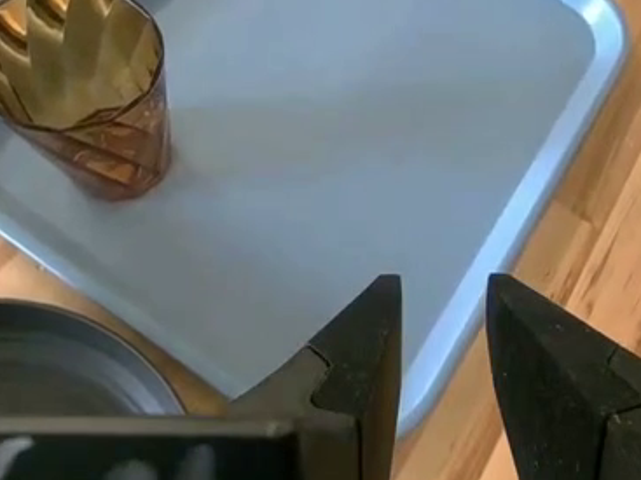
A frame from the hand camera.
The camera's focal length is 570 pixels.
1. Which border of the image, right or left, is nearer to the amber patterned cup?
left
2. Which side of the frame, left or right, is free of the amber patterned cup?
right
